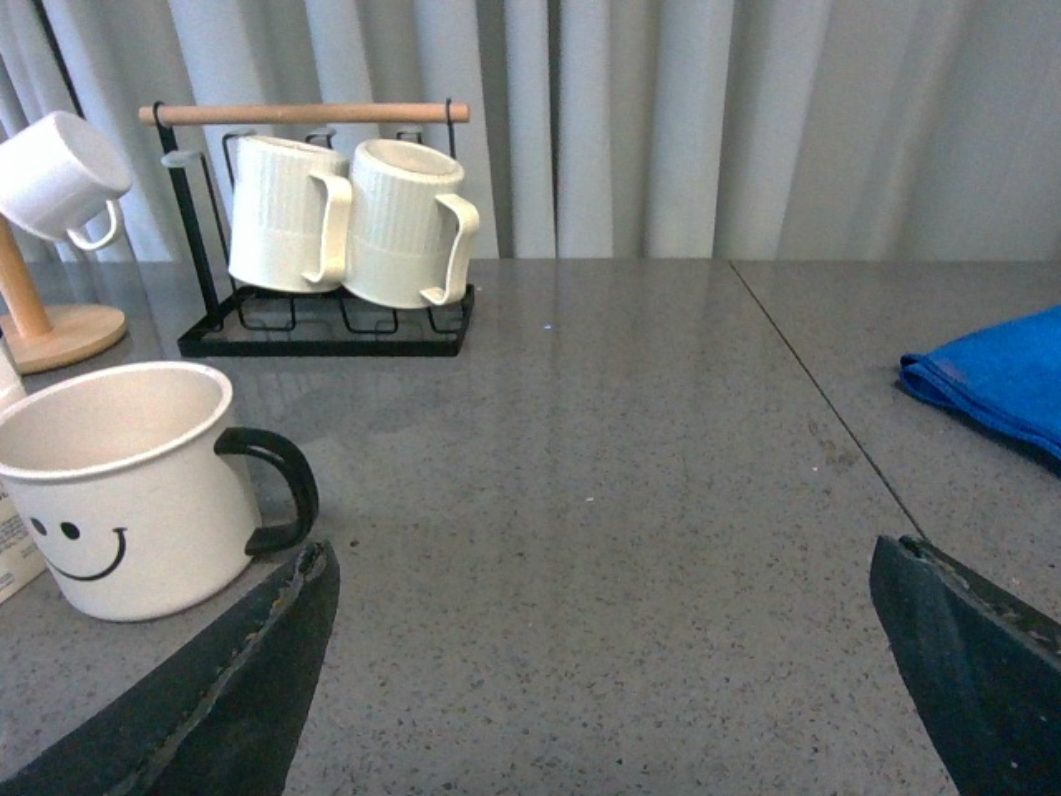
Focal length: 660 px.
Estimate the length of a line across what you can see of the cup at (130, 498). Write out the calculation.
True size ≈ 11.9 cm
Endpoints: (102, 369), (157, 617)
Apparent size = √((157 - 102)² + (617 - 369)²) = 254 px
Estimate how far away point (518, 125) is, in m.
0.683
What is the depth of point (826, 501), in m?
0.360
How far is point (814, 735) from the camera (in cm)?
24.2
